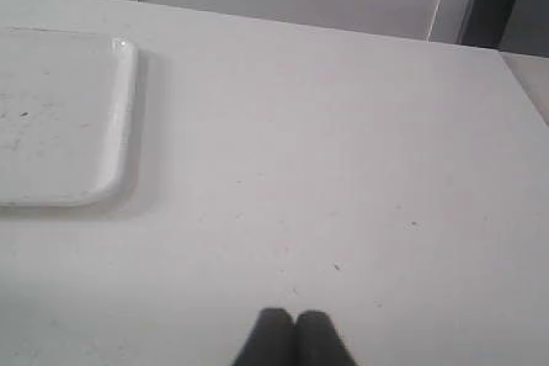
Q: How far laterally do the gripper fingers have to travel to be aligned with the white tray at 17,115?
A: Close to 209 mm left.
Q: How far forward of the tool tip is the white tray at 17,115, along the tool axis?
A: Close to 367 mm.
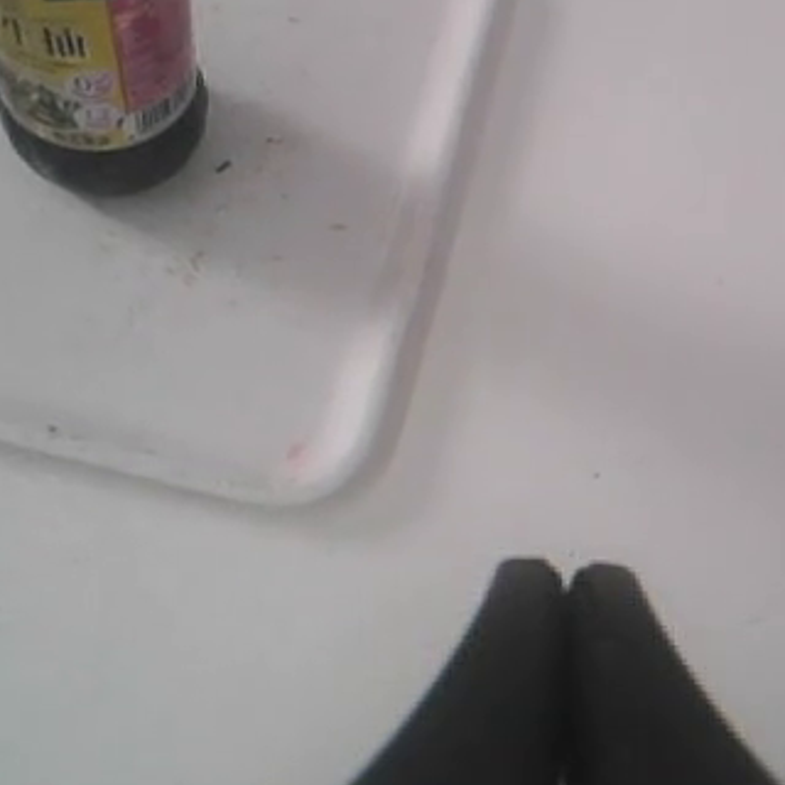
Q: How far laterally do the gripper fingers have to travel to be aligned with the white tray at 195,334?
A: Close to 124 mm left.
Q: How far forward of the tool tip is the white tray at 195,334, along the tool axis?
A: Close to 292 mm.
